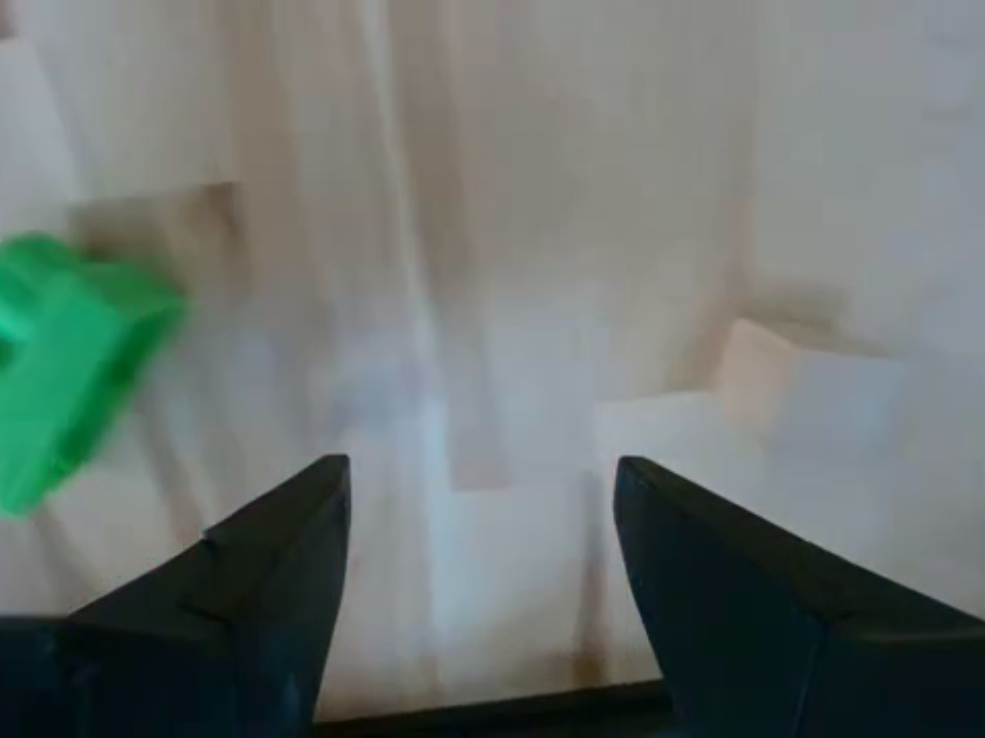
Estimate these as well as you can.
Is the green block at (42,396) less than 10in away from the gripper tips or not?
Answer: Yep.
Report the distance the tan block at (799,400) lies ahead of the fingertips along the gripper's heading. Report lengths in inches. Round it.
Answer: 3
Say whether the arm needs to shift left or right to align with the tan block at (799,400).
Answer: right
